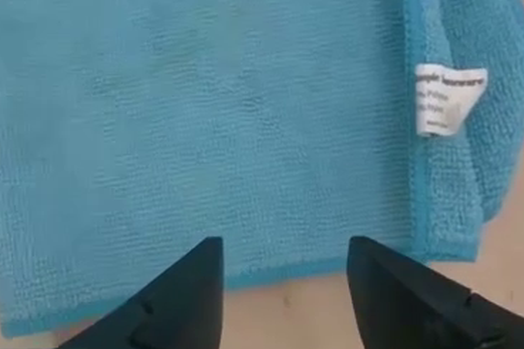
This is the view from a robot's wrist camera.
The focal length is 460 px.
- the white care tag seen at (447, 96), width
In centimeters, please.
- 2.1 cm
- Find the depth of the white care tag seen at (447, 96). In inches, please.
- 5.9 in
